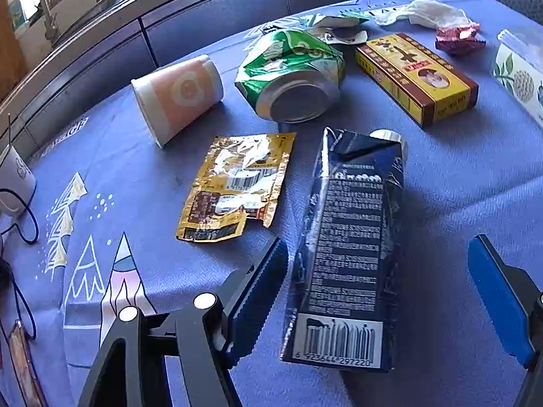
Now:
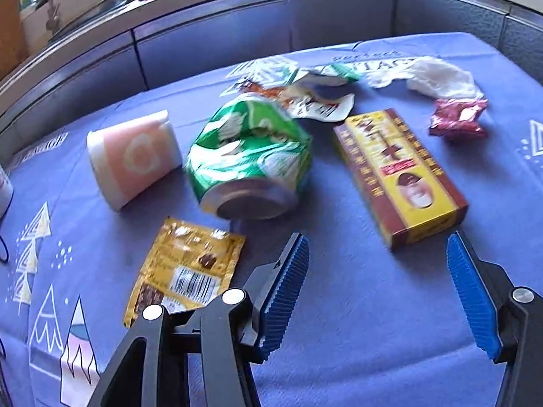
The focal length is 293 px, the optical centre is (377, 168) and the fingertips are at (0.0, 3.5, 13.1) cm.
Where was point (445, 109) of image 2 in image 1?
[446, 32]
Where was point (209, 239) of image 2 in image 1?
[261, 141]
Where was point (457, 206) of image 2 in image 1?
[470, 86]
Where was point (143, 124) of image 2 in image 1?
[187, 64]
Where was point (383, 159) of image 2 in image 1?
[404, 62]
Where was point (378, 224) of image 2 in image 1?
[407, 107]
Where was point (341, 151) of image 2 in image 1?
[366, 65]
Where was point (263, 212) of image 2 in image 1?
[309, 111]
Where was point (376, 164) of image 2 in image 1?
[398, 65]
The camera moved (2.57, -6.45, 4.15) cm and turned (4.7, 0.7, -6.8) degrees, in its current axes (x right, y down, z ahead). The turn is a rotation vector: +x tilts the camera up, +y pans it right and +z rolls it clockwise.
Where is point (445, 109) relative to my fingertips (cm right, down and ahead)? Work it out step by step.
Match in image 1: (446, 32)
Lens distortion: too large to triangulate
Estimated depth ≈ 28.8 cm
Right of the camera ≈ 6.9 cm
Down from the camera ≈ -6.0 cm
From the fingertips = (right, down, depth) - fingertips = (6.9, -6.0, 28.8) - (0.0, 3.5, 13.1) = (6.9, -9.5, 15.7) cm
Between the fingers? no
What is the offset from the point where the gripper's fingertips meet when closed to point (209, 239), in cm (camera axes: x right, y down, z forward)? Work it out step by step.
Match in image 1: (261, 141)
Lens distortion: too large to triangulate
Estimated depth ≈ 18.0 cm
Right of the camera ≈ -12.0 cm
Down from the camera ≈ 5.1 cm
From the fingertips = (right, down, depth) - fingertips = (-12.0, 5.1, 18.0) - (0.0, 3.5, 13.1) = (-12.0, 1.6, 4.9) cm
Between the fingers? no
